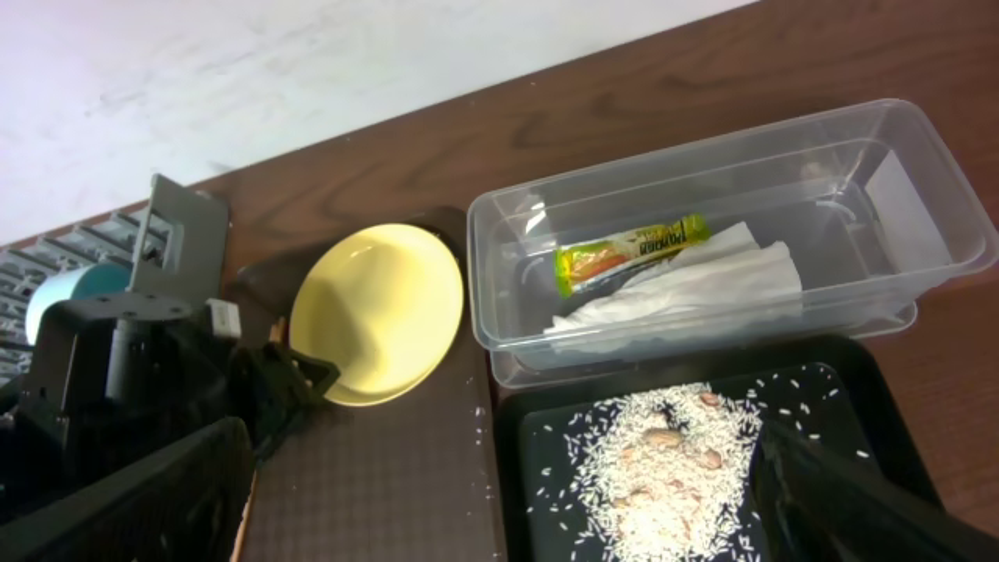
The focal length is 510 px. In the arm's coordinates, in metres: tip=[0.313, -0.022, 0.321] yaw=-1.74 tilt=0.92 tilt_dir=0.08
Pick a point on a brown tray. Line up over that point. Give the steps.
Brown tray: at (380, 489)
Going straight down, the gripper lands at: (629, 512)
Error right in the image ≈ -0.207 m
Error up in the image ≈ 0.016 m
Image right, in the arm's axes = (cos(yaw), sin(yaw)) = (cos(-1.74), sin(-1.74)) = (-0.168, -0.986)
Image up, in the arm's axes = (-sin(yaw), cos(yaw)) = (0.986, -0.168)
Move = error right × image right + error up × image up = -0.207 × (-0.168, -0.986) + 0.016 × (0.986, -0.168) = (0.051, 0.201) m
New position = tip + move = (0.313, -0.022) + (0.051, 0.201) = (0.364, 0.179) m
Length of the move = √(0.051² + 0.201²) = 0.207 m
Lined up before the move (within 0.02 m)? 0.207 ≥ 0.02, so no
